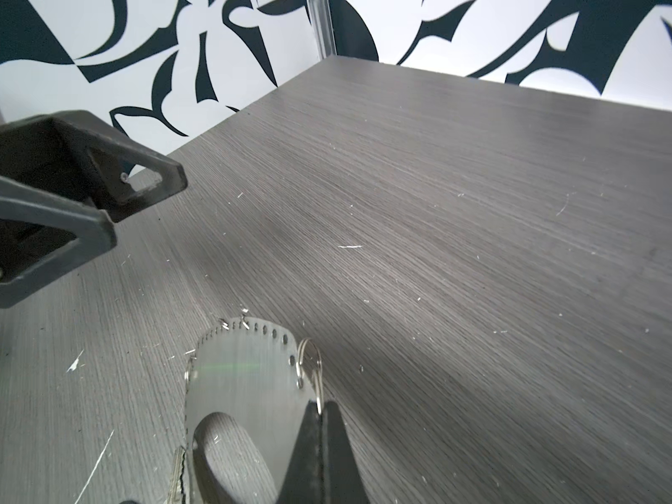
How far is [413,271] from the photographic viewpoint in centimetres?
25.2

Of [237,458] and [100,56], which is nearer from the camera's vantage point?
[237,458]

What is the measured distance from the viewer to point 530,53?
38.1 cm

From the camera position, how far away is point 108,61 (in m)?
0.467

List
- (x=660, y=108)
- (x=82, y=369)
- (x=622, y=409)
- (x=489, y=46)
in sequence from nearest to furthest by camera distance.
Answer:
(x=622, y=409)
(x=82, y=369)
(x=660, y=108)
(x=489, y=46)

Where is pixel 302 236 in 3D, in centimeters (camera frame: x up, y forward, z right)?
(1.6, 31.1, -3.8)

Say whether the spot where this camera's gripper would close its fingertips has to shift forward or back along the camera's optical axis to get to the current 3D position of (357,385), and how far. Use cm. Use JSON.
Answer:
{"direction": "forward", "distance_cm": 10.8}

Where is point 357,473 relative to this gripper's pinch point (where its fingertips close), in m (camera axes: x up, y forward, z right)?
(0.003, -0.029, 0.008)

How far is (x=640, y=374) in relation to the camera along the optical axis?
0.174 meters

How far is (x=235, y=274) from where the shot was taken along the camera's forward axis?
0.297m

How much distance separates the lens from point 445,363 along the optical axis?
0.654ft

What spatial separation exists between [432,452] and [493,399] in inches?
1.95

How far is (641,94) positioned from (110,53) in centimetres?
75.0

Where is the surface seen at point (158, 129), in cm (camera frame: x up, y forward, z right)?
(23.1, 55.8, -36.0)

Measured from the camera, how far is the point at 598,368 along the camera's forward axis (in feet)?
0.590

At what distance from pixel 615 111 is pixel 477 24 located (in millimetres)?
208

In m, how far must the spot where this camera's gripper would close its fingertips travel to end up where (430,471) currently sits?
0.114

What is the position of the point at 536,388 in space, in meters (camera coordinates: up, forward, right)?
(-0.079, 0.180, 0.124)

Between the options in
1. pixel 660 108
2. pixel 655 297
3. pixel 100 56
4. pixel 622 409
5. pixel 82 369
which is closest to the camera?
pixel 622 409

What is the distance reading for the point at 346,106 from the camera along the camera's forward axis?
0.485 meters

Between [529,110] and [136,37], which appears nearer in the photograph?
[529,110]

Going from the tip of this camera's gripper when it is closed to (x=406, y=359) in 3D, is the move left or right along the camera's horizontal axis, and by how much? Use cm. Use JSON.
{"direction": "right", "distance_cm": 5.4}

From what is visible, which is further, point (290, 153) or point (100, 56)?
point (100, 56)

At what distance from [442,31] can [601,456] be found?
0.519 metres

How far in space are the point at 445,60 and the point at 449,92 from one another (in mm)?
76

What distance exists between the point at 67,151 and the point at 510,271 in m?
0.316

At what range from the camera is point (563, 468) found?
0.155 metres
